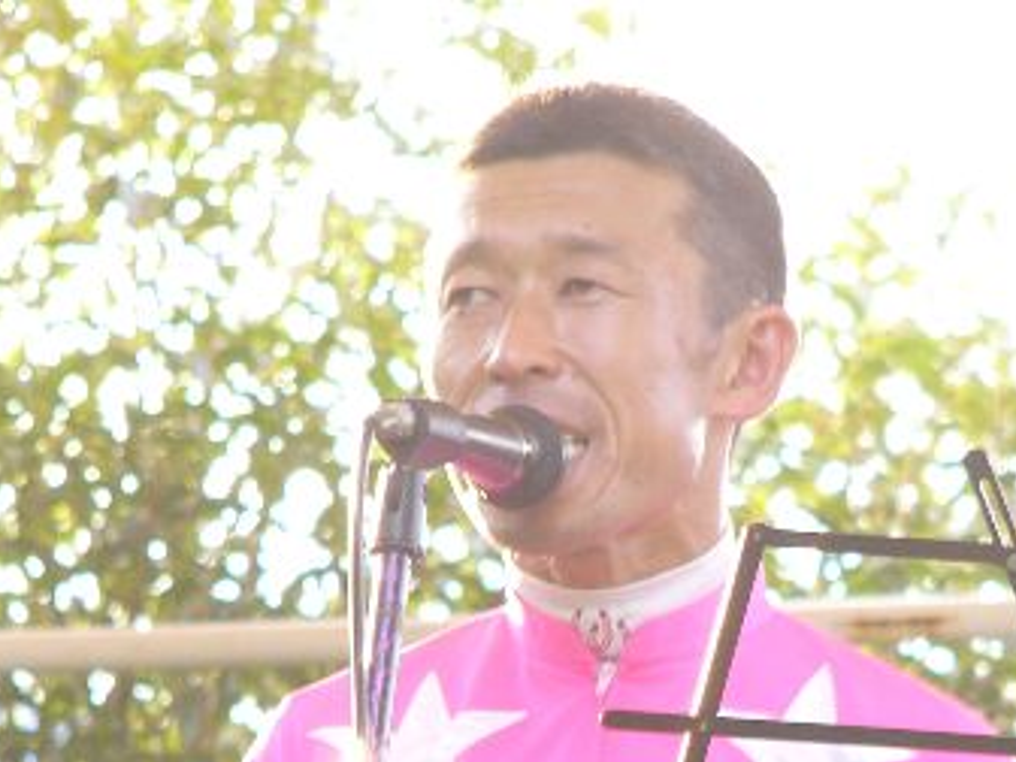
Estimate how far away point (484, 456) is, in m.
7.474
